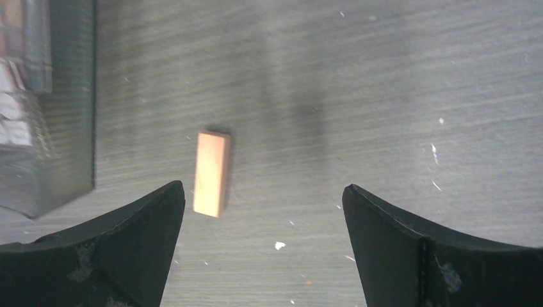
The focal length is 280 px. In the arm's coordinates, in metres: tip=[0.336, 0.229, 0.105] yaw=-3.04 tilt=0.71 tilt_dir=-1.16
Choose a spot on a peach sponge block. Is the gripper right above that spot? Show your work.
Peach sponge block: pixel (212, 174)
Spot straight below the gripper: (291, 157)
Offset right in the picture ~ -0.067 m
Offset up in the picture ~ -0.015 m
Picture right, in the arm's axes = (cos(yaw), sin(yaw)) = (cos(-3.04), sin(-3.04)) = (-0.995, -0.101)
Picture up, in the arm's axes = (-sin(yaw), cos(yaw)) = (0.101, -0.995)
Move = offset right * picture right + offset up * picture up = -0.067 * (-0.995, -0.101) + (-0.015) * (0.101, -0.995) = (0.065, 0.022) m
New position = tip + move = (0.336, 0.229) + (0.065, 0.022) = (0.401, 0.251) m
Distance to move = sqrt(0.065**2 + 0.022**2) = 0.069 m
Lined up (within 0.02 m)? 0.069 >= 0.02, so no
